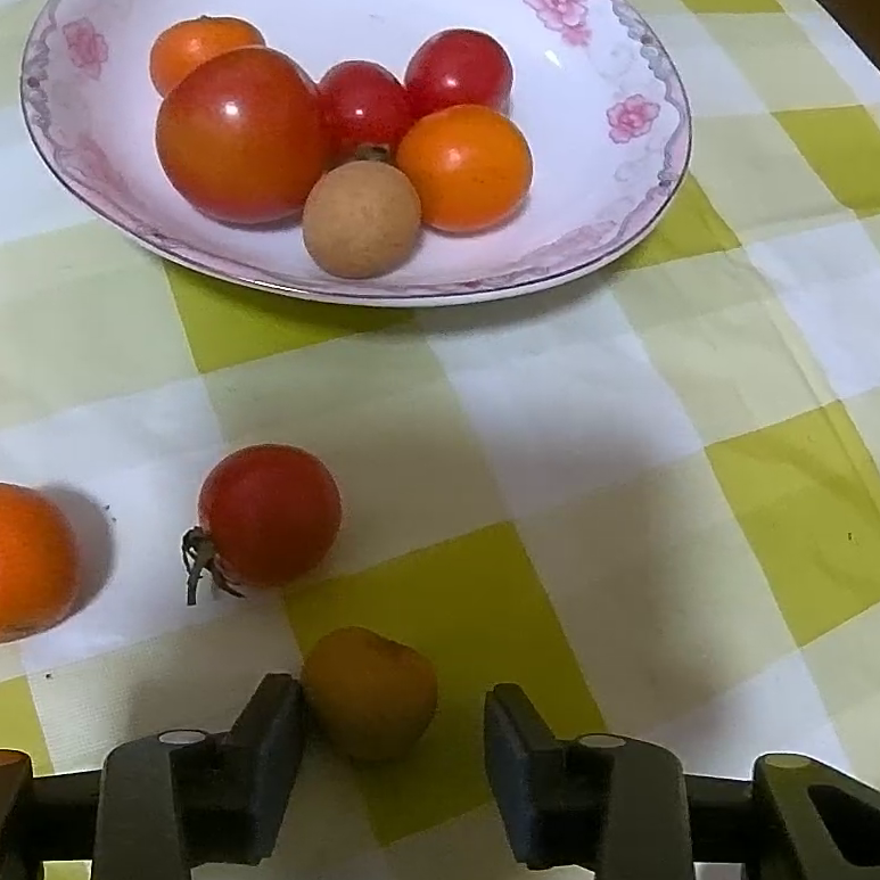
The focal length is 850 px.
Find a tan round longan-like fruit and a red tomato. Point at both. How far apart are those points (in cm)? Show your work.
Tan round longan-like fruit: at (359, 219), depth ~ 18.3 cm
Red tomato: at (239, 136), depth ~ 17.7 cm
Offset in the image plane ~ 3.3 cm
Depth offset = 18.3 - 17.7 = 0.6 cm
Distance = sqrt(offset in the image plane**2 + depth offset**2) = sqrt(3.3**2 + 0.6**2) = 3.4 cm
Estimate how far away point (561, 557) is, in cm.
19.2
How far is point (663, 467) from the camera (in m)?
0.205
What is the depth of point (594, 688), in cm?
18.1
